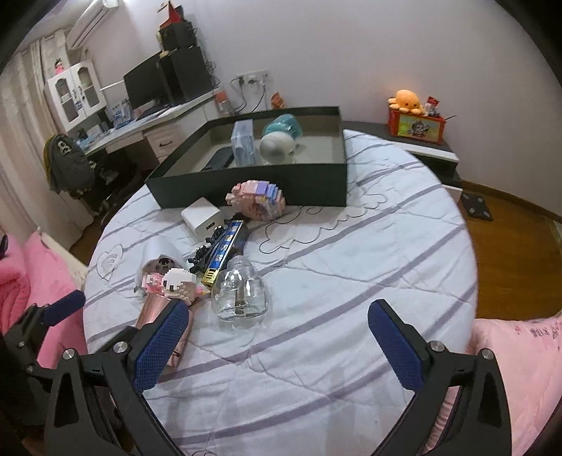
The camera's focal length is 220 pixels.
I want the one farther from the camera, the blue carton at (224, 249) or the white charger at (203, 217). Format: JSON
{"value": "white charger"}
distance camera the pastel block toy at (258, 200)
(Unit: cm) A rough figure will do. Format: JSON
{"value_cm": 21}
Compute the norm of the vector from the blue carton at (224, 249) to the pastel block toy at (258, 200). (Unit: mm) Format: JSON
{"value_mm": 59}
